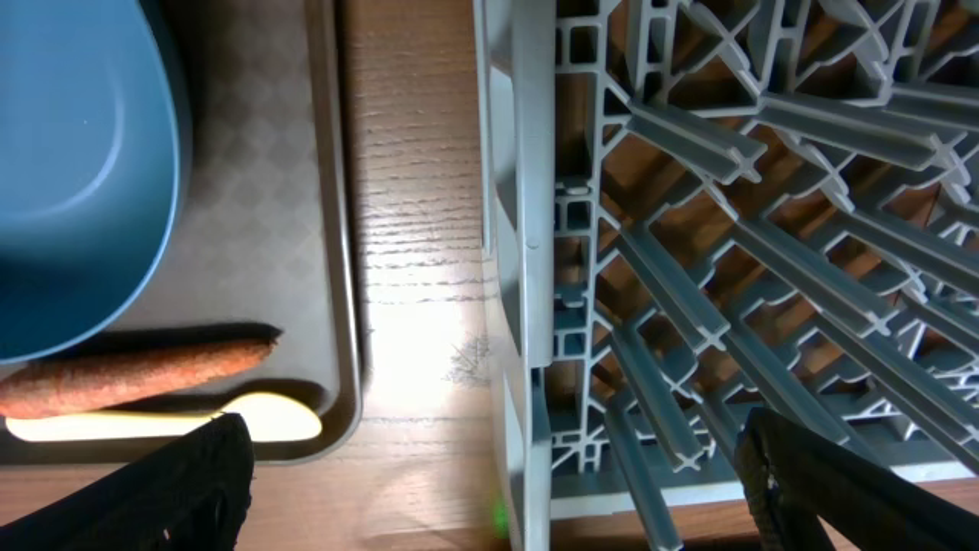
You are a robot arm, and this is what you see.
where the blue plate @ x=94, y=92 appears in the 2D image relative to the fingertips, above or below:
Above
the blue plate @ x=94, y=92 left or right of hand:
Left
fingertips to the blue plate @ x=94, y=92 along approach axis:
5.0 inches
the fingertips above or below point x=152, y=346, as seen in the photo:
Below
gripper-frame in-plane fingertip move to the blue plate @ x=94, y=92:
5.9 inches to the left, then 2.2 inches up
